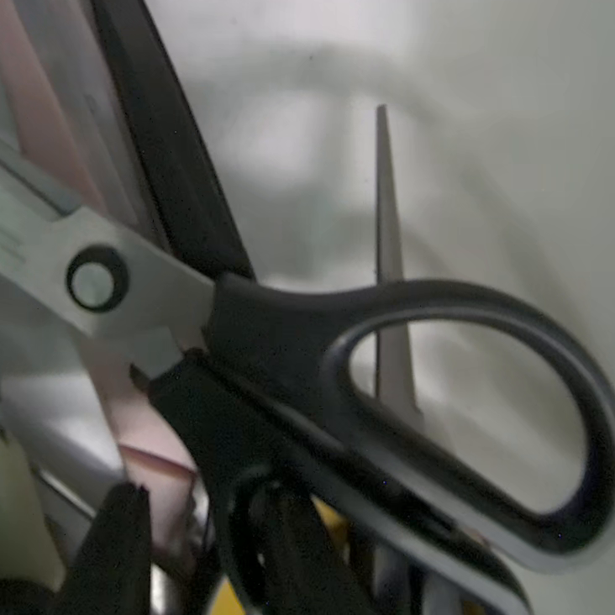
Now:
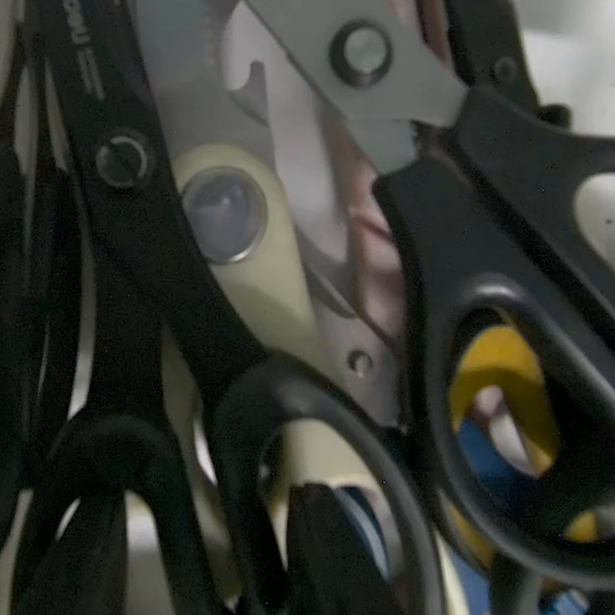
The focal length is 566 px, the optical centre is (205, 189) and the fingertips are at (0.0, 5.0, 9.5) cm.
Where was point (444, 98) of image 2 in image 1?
[195, 297]
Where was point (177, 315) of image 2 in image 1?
out of view
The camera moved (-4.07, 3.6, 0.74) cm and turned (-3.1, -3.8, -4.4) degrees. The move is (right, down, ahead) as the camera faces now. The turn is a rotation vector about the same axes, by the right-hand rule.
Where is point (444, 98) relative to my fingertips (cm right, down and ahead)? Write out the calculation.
Same point in image 1: (195, 297)
Lens distortion: small
With the camera's turn undone = (195, 297) rotated by (3.1, 3.8, 4.4) degrees = (225, 266)
Disparity in x = 225 - 444 = -219 px
Pixels from centre = 225 - 205 = 20 px
Depth = (focal length × move right - pixels from centre × move ahead) / disparity = (566 × (-4.07) - 20 × 0.74) / (-219) = (-2303.62 - 14.8) / (-219) = -2318.42 / (-219) = 10.6 cm
Right of the camera = (x - centre x) × depth / focal length = (444 - 205) × 10.6 / 566 = 4.5 cm
Down from the camera = (y - centre y) × depth / focal length = (98 - 189) × 10.6 / 566 = -1.7 cm
From the fingertips = (right, down, depth) - fingertips = (4.5, -1.7, 10.6) - (0.0, 5.0, 9.5) = (4.5, -6.7, 1.1) cm
Between the fingers? no
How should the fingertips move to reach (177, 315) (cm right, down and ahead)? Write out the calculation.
Same point in image 1: out of view, so can't triangulate
Depth by eye ≈ 9.6 cm
Right of the camera = (x - centre x) × depth / focal length = (177 - 205) × 9.6 / 566 = -0.5 cm
Down from the camera = (y - centre y) × depth / focal length = (315 - 189) × 9.6 / 566 = 2.1 cm
From the fingertips = (right, down, depth) - fingertips = (-0.5, 2.1, 9.6) - (0.0, 5.0, 9.5) = (-0.5, -2.9, 0.1) cm
Between the fingers? no
